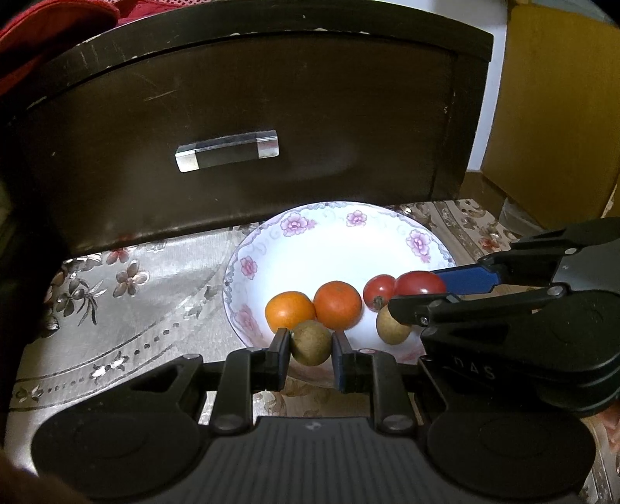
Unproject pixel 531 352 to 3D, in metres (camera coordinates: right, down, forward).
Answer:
(0.064, 0.025, 0.063)

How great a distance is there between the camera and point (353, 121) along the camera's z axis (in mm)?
245

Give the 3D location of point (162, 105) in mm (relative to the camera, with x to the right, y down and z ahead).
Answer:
(-128, -139, 192)

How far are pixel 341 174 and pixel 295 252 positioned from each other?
0.316 feet

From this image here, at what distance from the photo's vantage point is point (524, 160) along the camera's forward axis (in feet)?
1.948

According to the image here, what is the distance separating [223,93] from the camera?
20.1cm

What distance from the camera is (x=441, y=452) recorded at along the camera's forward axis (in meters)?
0.046

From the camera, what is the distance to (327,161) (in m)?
0.270

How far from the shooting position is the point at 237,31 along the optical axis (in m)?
0.162

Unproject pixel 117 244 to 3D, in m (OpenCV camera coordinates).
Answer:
(-0.221, -0.027, 0.273)

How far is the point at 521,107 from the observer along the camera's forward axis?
54.1cm

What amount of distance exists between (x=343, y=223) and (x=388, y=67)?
0.159 metres

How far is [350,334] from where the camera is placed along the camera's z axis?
20.6 centimetres

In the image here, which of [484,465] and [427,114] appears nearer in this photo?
[484,465]

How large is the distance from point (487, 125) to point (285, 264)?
0.823 metres

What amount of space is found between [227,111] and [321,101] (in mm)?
83

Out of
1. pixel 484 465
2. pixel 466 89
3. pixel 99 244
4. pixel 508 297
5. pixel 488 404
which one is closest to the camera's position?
pixel 484 465

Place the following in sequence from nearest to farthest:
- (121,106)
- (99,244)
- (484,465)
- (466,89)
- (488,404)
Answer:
(484,465) < (488,404) < (121,106) < (466,89) < (99,244)

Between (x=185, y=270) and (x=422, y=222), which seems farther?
(x=422, y=222)

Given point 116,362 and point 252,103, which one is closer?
point 116,362

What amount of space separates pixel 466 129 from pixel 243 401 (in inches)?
13.17

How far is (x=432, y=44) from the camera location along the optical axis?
192mm

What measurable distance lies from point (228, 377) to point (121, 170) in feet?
0.806
